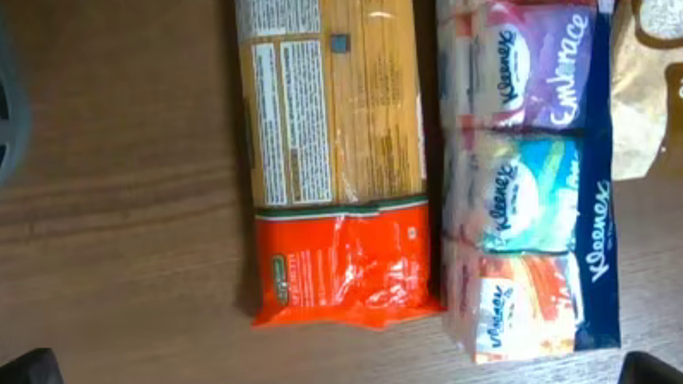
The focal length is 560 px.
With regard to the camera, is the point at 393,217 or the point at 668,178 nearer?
the point at 393,217

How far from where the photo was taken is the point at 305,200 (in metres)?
0.262

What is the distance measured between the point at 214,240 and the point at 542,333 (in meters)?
0.167

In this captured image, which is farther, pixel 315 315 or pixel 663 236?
pixel 663 236

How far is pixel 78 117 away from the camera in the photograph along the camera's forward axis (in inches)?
10.98

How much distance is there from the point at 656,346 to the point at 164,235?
286mm

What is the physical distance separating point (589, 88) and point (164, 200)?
0.687 ft

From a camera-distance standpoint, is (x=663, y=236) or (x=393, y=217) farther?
(x=663, y=236)

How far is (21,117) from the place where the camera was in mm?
260

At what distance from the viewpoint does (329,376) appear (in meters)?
0.308

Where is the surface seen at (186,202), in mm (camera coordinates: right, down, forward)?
(-80, 5, 289)

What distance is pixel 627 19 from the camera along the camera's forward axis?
27.6 centimetres

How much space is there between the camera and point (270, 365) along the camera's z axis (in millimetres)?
304

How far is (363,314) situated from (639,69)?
0.188 m

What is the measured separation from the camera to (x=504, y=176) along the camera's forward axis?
0.781 feet

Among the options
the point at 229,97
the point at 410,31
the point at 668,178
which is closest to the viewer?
the point at 410,31

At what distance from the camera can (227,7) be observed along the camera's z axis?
10.98 inches

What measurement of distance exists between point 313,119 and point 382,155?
0.122ft

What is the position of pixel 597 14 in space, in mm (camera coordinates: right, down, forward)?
(109, -75, 233)

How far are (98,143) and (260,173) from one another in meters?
0.088

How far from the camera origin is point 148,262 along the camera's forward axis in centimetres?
29.1

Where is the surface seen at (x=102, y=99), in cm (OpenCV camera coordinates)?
(-12.0, -4.7, 27.9)

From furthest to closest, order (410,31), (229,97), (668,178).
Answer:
(668,178), (229,97), (410,31)
